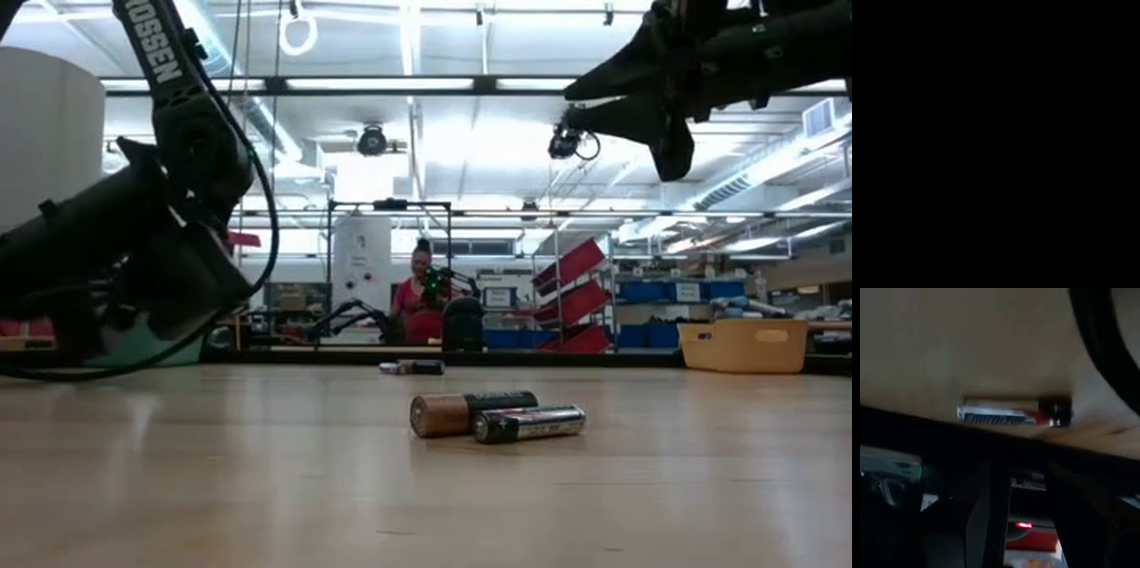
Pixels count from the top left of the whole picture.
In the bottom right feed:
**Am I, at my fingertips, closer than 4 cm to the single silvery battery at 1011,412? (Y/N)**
Y

